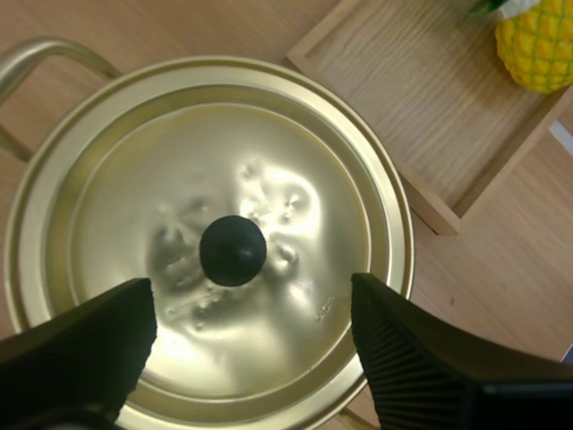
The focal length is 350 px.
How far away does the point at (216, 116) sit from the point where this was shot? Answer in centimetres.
It's roughly 15.5 cm from the lens.

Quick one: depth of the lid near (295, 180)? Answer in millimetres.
159 mm from the camera.

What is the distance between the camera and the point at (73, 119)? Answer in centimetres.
13.7 cm or so.

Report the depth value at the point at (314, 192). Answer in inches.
Approximately 6.3 in.

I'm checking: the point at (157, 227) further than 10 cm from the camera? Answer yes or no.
Yes

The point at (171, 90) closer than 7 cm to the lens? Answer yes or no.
No

